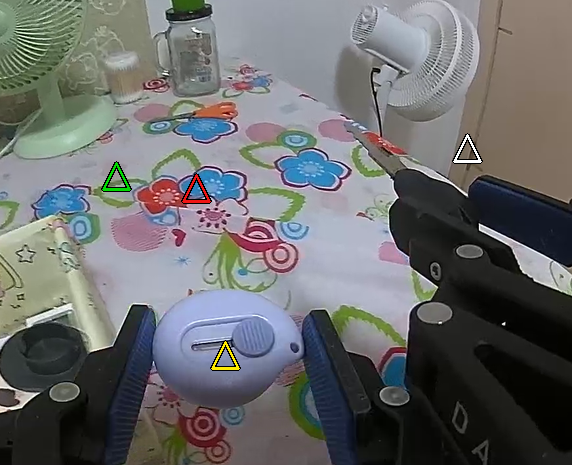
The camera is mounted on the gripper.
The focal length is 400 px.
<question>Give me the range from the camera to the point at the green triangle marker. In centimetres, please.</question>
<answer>44.0 cm from the camera.</answer>
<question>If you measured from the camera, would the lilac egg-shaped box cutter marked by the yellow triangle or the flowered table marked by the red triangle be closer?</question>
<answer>The lilac egg-shaped box cutter, I think.</answer>
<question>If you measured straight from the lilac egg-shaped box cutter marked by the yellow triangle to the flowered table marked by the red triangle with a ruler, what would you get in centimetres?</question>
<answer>Just about 33.4 cm.</answer>
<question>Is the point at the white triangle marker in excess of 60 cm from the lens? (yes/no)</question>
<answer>Yes.</answer>
